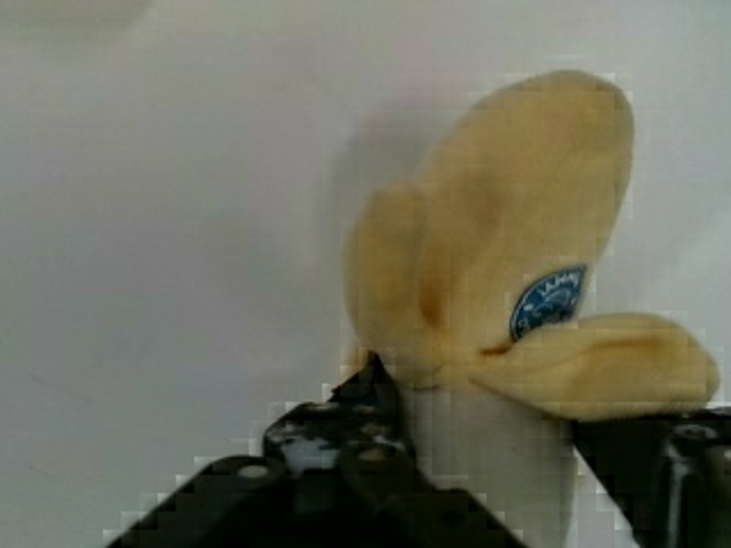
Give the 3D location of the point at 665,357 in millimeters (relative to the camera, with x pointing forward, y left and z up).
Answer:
(144, -60, -17)

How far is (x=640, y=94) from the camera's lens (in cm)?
18.5

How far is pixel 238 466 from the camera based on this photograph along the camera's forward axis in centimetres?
10.7

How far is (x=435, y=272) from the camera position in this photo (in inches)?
5.92

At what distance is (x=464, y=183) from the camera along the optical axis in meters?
0.152

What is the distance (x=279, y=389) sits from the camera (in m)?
0.182

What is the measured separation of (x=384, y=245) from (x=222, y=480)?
63 millimetres

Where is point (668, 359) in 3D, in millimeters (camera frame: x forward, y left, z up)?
(144, -60, -17)

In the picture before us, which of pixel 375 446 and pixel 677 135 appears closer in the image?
pixel 375 446

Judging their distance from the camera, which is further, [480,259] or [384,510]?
[480,259]

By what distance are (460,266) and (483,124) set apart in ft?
0.106

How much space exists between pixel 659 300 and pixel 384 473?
114 millimetres

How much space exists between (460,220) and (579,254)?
0.027 meters

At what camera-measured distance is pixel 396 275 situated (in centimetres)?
14.9

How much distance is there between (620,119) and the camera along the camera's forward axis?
15.2cm

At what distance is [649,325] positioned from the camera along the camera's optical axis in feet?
0.479

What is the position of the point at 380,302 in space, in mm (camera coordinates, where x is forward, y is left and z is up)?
(148, -3, -6)

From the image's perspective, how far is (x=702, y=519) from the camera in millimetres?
114

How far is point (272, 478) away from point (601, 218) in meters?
0.092

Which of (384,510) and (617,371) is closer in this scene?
(384,510)

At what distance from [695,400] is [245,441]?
0.106 m
